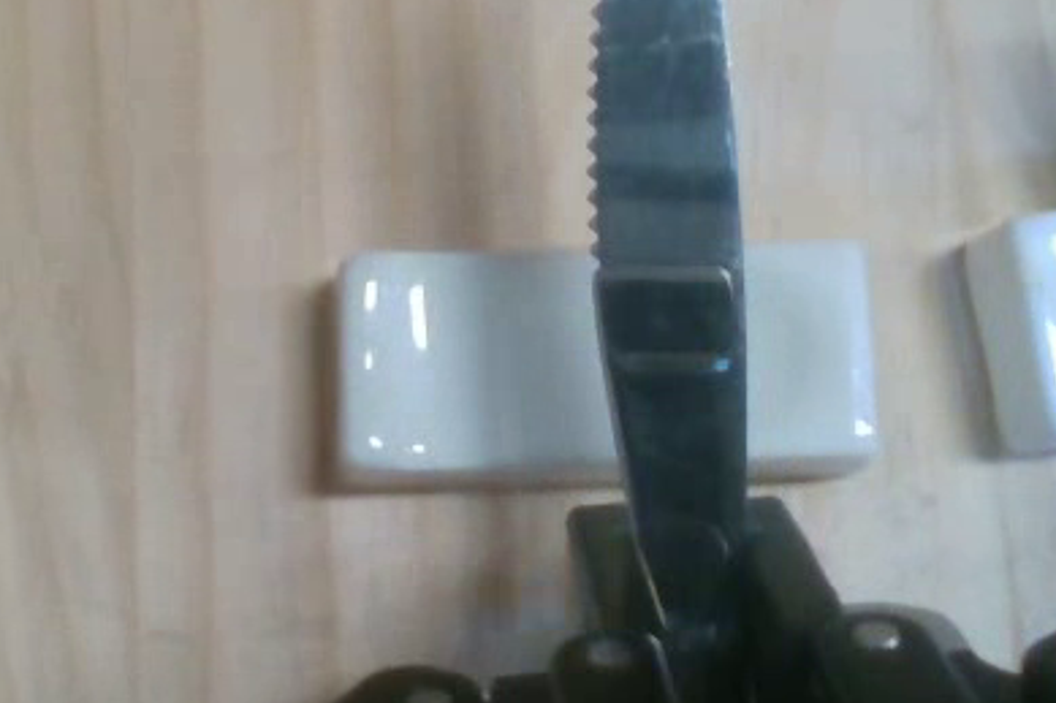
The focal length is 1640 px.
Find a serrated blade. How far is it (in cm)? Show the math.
Pixel: (666, 191)
Edges: (596, 163), (735, 157)
Apparent span = sqrt((735 - 596)**2 + (163 - 157)**2) = 139 px
Actual span ~ 1.4 cm
Depth = focal length * actual span / apparent span = 1640 * 1.4 / 139 = 16.5 cm
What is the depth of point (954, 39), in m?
0.250
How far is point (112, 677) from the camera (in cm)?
23.2
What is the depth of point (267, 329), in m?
0.242
